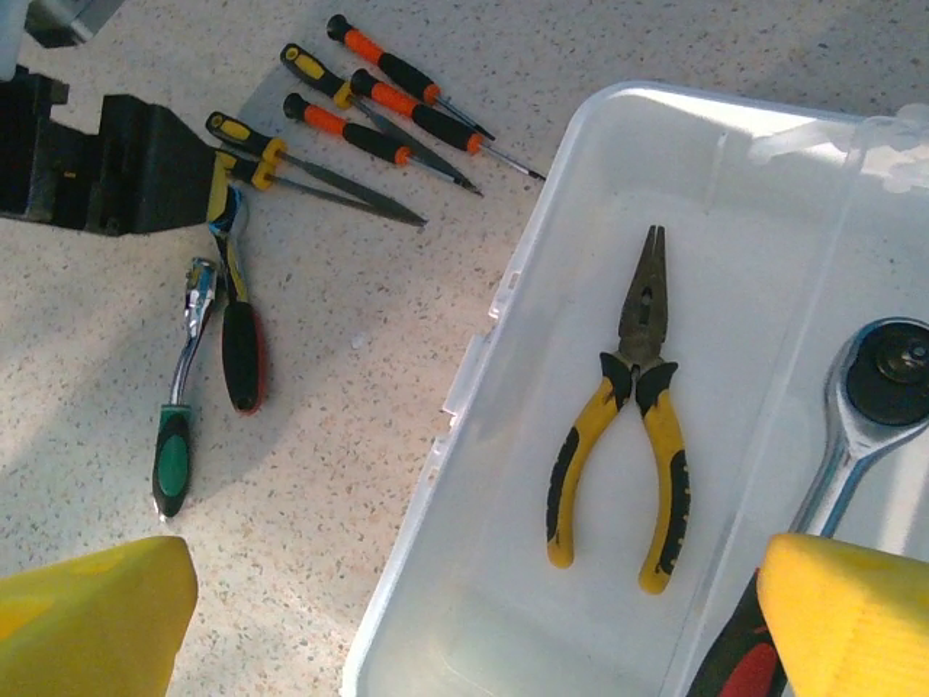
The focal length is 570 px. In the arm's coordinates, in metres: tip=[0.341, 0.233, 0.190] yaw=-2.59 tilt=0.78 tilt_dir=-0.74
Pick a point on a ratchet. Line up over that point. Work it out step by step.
Ratchet: pixel (886, 371)
Going straight down, the gripper lands at: (576, 537)
Gap right in the image ≈ 0.098 m
Gap up in the image ≈ 0.047 m
Image right, in the arm's axes = (cos(yaw), sin(yaw)) = (cos(-2.59), sin(-2.59)) = (-0.852, -0.524)
Image up, in the arm's axes = (-sin(yaw), cos(yaw)) = (0.524, -0.852)
Move = gap right × image right + gap up × image up = 0.098 × (-0.852, -0.524) + 0.047 × (0.524, -0.852) = (-0.059, -0.091) m
New position = tip + move = (0.341, 0.233) + (-0.059, -0.091) = (0.282, 0.142) m
Length of the move = √((-0.059)² + (-0.091)²) = 0.108 m
Lined up to begin with (within 0.02 m)? 0.108 ≥ 0.02, so no
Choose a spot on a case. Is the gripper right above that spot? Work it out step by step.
Case: pixel (756, 247)
Going straight down, the gripper lands at: (576, 537)
Gap right in the image ≈ 0.091 m
Gap up in the image ≈ 0.126 m
Image right, in the arm's axes = (cos(yaw), sin(yaw)) = (cos(-2.59), sin(-2.59)) = (-0.852, -0.524)
Image up, in the arm's axes = (-sin(yaw), cos(yaw)) = (0.524, -0.852)
Move = gap right × image right + gap up × image up = 0.091 × (-0.852, -0.524) + 0.126 × (0.524, -0.852) = (-0.012, -0.155) m
New position = tip + move = (0.341, 0.233) + (-0.012, -0.155) = (0.329, 0.078) m
Length of the move = √((-0.012)² + (-0.155)²) = 0.155 m
Lined up (within 0.02 m)? 0.155 ≥ 0.02, so no
